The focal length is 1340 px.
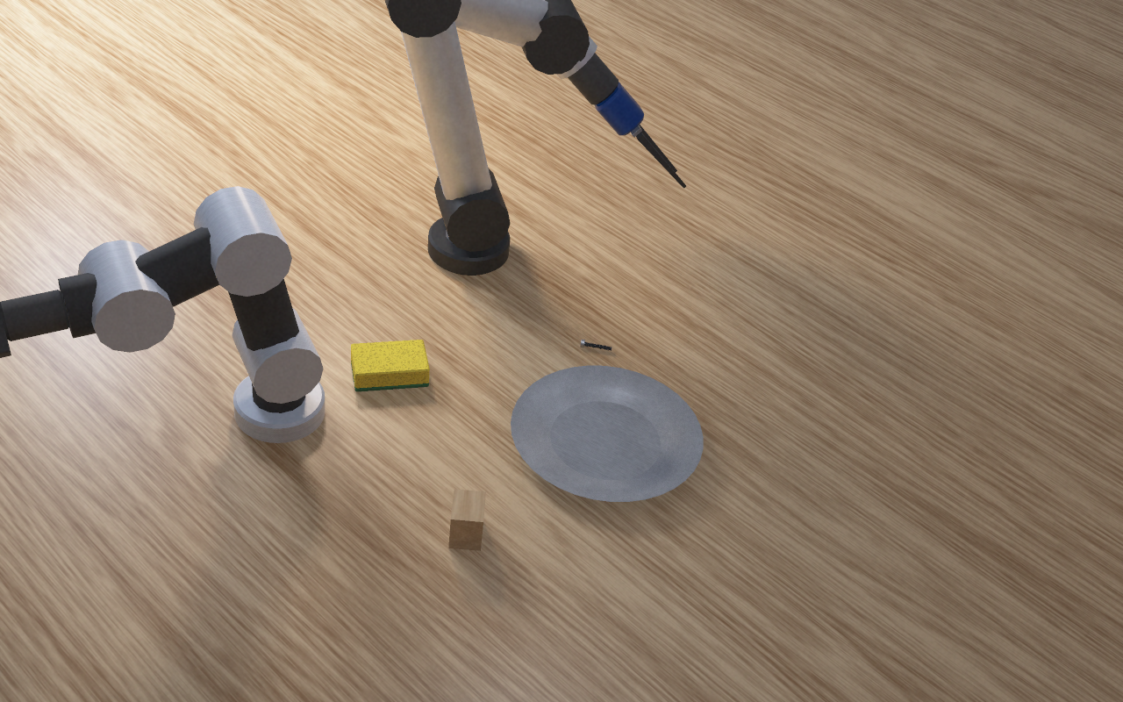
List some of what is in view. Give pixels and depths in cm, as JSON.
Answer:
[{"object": "plate", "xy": [606, 433], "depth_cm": 188.1}]

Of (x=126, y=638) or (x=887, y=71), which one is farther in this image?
(x=887, y=71)

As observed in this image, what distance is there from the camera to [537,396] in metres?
1.905

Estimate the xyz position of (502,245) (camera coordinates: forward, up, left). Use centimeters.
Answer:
(213.8, 16.9, 9.4)

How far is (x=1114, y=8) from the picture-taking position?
124.17 inches

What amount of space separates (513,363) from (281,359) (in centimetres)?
38.9

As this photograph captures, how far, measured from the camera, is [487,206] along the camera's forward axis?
80.90 inches

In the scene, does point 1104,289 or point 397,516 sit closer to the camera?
point 397,516

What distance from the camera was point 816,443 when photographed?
191.7 cm

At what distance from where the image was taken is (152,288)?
1.567 meters

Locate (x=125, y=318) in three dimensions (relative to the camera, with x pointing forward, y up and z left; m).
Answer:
(1.569, 0.037, 0.511)

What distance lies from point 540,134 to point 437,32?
0.643 meters

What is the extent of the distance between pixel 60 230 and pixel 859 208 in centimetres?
135.1

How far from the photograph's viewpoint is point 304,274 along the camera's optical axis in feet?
6.843

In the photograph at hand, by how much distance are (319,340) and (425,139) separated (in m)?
0.580

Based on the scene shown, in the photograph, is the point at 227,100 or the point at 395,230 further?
the point at 227,100

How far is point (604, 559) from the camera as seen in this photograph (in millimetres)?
1712

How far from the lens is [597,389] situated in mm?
1941
